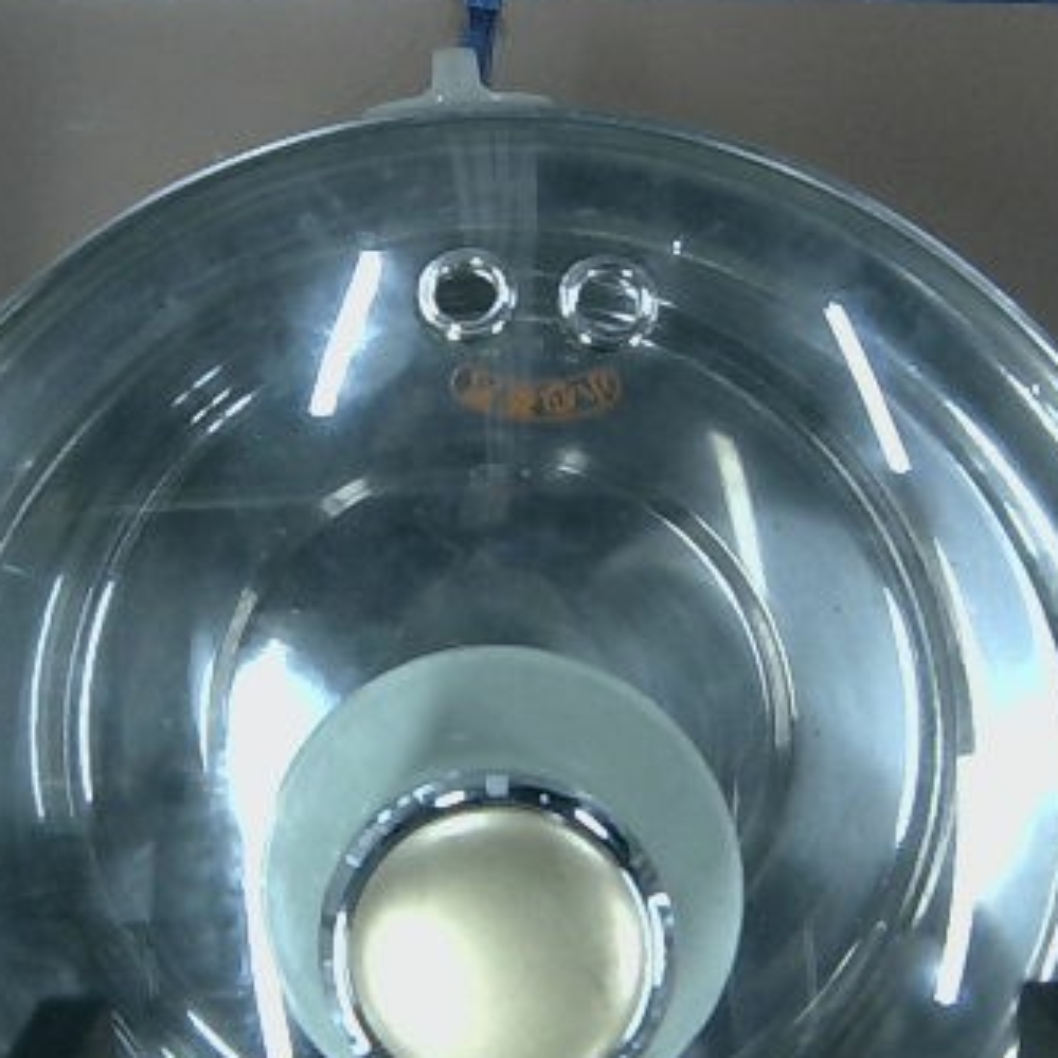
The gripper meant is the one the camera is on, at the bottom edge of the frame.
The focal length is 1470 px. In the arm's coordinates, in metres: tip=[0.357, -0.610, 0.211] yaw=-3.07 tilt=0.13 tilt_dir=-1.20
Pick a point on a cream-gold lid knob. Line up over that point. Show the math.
Cream-gold lid knob: at (500, 957)
Where the gripper would land: (551, 964)
Gap right in the picture ≈ -0.006 m
Gap up in the picture ≈ 0.000 m
Picture right, in the arm's axes = (cos(yaw), sin(yaw)) = (cos(-3.07), sin(-3.07)) = (-0.997, -0.072)
Picture up, in the arm's axes = (-sin(yaw), cos(yaw)) = (0.072, -0.997)
Move = gap right * picture right + gap up * picture up = -0.006 * (-0.997, -0.072) + 0.000 * (0.072, -0.997) = (0.006, 0.000) m
Goal = tip + move = (0.357, -0.610) + (0.006, 0.000) = (0.363, -0.610) m
Length of the move = sqrt(0.006^2 + 0.000^2) = 0.006 m
Already lined up (within 0.02 m)? 0.006 < 0.02, so yes
